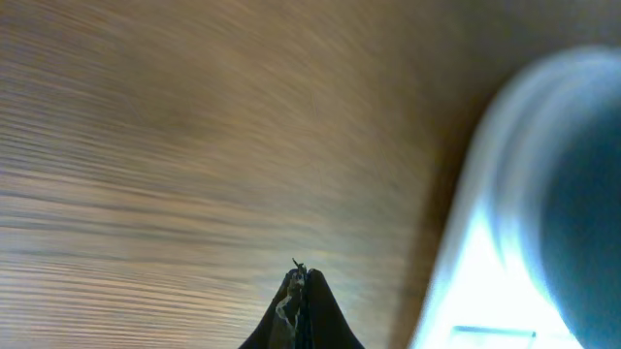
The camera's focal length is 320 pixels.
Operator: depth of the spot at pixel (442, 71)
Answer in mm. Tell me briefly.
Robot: About 167mm from the camera.
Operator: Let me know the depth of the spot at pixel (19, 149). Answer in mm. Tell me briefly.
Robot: Close to 114mm.
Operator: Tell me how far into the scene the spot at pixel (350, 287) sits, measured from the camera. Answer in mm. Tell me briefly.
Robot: About 165mm.
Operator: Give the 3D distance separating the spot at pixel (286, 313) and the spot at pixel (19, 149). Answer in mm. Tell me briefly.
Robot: I get 119mm.
